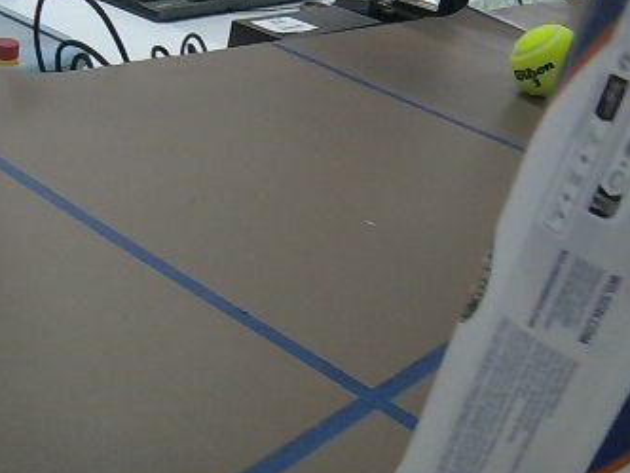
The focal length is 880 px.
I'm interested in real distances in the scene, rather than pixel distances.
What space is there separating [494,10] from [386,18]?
0.250 m

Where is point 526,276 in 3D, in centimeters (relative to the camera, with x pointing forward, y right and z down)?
(24.0, 5.5, 1.1)

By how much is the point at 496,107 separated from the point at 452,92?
45 mm

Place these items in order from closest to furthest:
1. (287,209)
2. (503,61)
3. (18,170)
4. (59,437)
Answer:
(59,437)
(18,170)
(287,209)
(503,61)

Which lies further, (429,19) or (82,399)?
(429,19)

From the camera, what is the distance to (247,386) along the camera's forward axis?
0.386m

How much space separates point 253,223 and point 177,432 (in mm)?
211

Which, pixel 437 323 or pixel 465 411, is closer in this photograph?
pixel 465 411

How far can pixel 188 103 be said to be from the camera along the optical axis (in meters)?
0.703

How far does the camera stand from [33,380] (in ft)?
1.155

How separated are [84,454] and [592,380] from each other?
18.4 cm

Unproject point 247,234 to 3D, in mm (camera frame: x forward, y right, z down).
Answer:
(522, -40, -1)

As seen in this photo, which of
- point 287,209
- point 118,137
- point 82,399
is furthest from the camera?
point 118,137

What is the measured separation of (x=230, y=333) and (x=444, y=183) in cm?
30.1

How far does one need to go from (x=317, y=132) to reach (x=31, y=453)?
446mm

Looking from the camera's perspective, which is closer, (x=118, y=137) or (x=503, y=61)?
(x=118, y=137)

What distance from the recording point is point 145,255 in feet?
1.535

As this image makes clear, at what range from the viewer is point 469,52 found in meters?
1.066

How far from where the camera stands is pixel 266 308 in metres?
0.451

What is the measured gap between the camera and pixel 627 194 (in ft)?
0.716

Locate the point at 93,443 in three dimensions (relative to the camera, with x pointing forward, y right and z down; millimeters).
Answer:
(328, -85, 80)

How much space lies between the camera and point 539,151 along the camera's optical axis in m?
0.237

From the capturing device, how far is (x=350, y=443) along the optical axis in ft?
1.209
